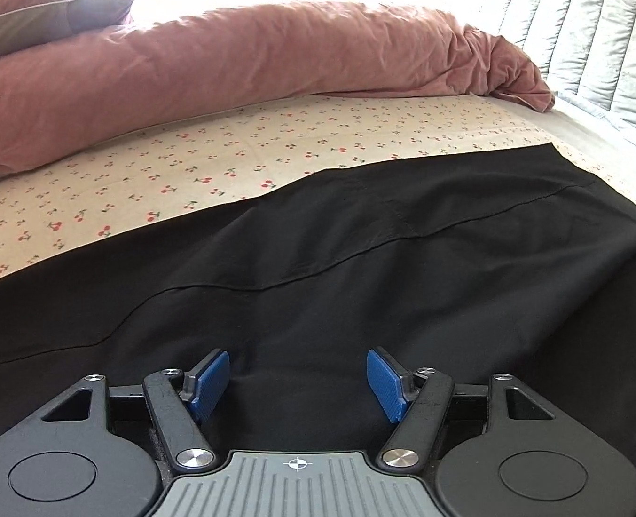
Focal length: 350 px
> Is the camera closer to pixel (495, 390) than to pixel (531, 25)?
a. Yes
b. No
a. Yes
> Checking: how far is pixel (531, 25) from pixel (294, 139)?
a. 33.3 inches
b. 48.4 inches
b. 48.4 inches
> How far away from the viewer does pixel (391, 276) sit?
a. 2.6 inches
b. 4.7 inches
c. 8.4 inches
c. 8.4 inches
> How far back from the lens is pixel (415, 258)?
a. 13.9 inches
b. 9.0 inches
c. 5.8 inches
b. 9.0 inches
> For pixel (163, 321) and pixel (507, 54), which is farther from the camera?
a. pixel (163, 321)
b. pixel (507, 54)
b. pixel (507, 54)
